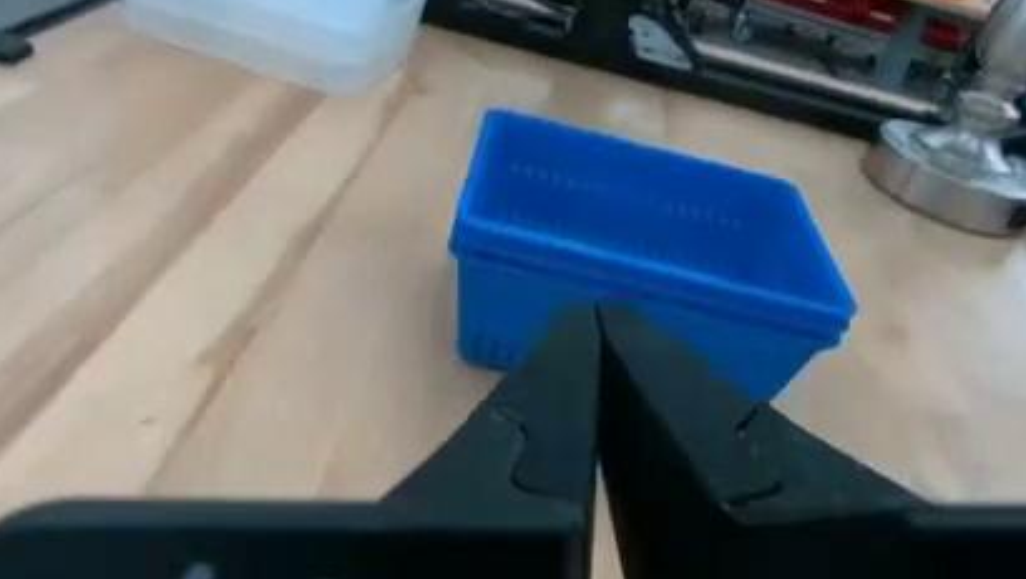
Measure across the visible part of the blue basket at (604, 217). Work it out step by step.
Physical size ≈ 13.9 cm
Edge pixels: (452, 227), (845, 325)
Apparent size = √((845 − 452)² + (325 − 227)²) = 405 px
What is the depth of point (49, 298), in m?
0.298
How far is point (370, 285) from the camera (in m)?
0.353
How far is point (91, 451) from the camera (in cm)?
24.4
